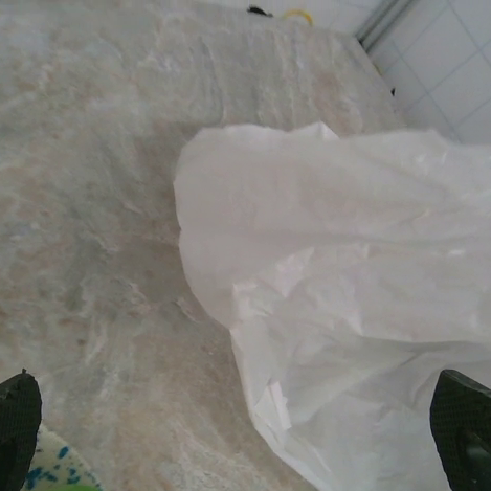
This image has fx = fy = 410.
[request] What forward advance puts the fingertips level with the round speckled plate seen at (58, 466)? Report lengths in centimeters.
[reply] Approx. 7.2 centimeters
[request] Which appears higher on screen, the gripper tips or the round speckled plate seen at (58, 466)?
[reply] The gripper tips
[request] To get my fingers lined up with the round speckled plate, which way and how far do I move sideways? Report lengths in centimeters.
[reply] Left: 9.5 centimeters
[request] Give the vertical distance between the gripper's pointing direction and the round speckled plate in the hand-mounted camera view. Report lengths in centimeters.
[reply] Down: 13.1 centimeters
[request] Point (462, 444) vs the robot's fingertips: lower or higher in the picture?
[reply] Lower
